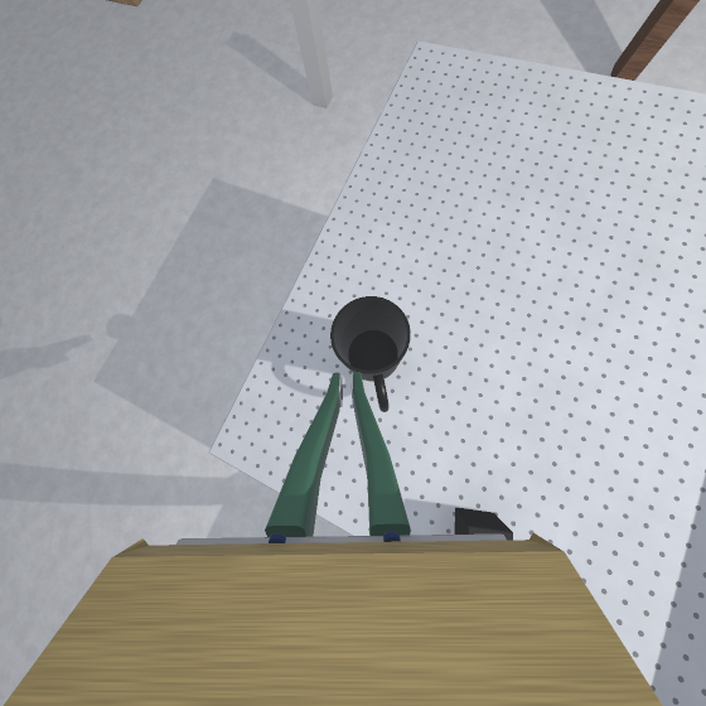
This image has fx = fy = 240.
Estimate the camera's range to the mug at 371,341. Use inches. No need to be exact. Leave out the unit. 13
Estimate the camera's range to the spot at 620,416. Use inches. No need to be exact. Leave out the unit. 11
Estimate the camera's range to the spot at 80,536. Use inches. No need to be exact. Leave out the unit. 41
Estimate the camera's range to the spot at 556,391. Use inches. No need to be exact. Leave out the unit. 12
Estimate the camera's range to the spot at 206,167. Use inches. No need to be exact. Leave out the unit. 52
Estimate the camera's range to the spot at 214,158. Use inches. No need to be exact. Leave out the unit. 53
